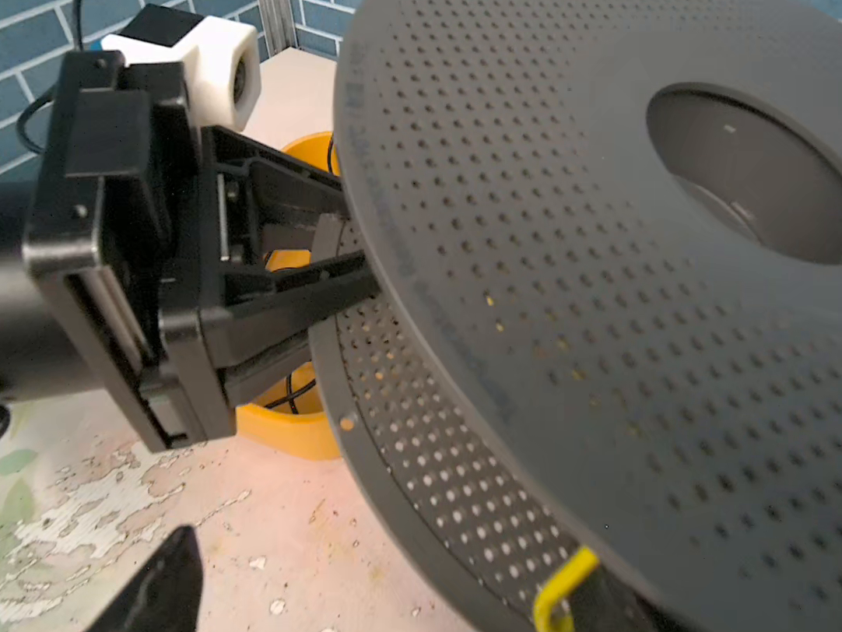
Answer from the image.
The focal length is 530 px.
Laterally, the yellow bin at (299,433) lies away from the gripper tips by 39mm to the left.
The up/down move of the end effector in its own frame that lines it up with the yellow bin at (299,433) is 122mm down.
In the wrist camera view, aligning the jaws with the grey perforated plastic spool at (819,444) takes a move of 67mm to the right and 27mm up.
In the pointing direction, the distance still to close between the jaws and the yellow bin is 147mm.
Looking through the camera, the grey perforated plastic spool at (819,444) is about 79mm away.
